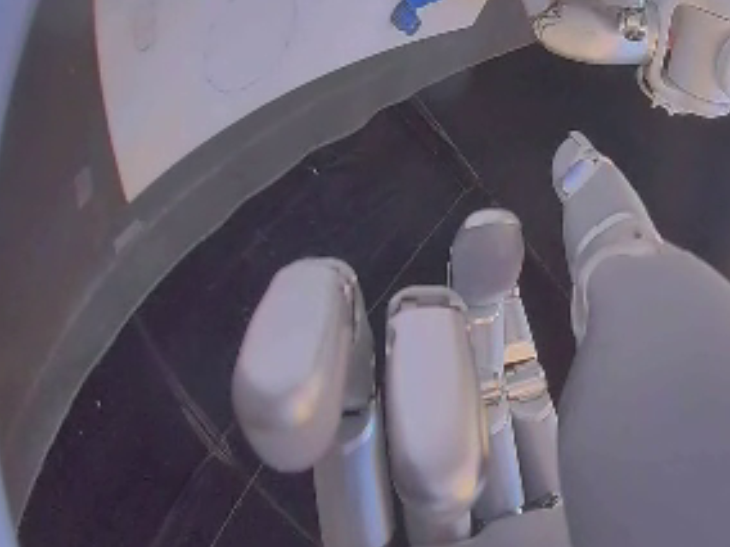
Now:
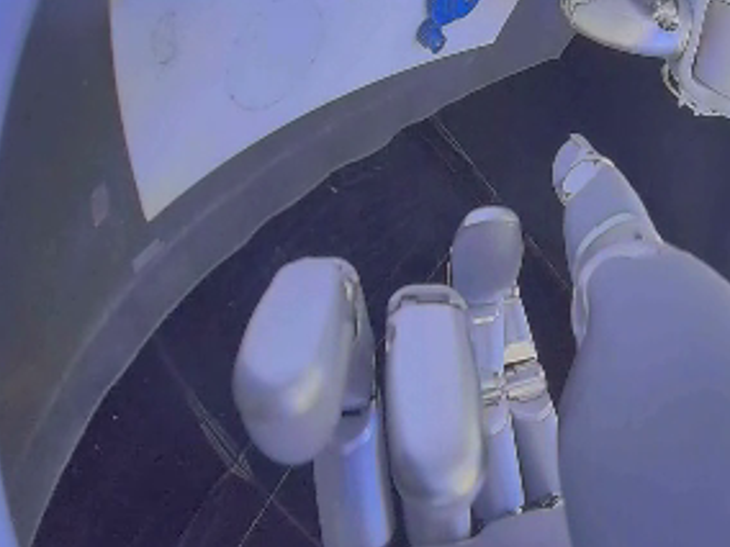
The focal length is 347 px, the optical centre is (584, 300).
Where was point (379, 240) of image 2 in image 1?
[359, 222]
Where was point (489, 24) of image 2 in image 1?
[467, 7]
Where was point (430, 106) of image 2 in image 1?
[408, 88]
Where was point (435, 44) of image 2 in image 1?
[410, 27]
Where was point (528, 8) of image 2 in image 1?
out of view
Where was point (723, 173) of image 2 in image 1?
[706, 161]
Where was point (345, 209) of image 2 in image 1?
[326, 191]
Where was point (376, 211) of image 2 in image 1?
[356, 193]
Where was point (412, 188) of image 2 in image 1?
[393, 171]
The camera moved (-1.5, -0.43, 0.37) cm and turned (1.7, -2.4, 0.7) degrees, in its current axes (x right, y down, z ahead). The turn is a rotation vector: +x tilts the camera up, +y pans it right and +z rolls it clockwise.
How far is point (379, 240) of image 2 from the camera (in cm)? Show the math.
In image 1: (359, 222)
Lens distortion: too large to triangulate
Estimated depth ≈ 64.5 cm
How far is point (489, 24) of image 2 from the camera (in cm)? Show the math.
In image 1: (467, 7)
Lens distortion: too large to triangulate
Estimated depth ≈ 35.1 cm
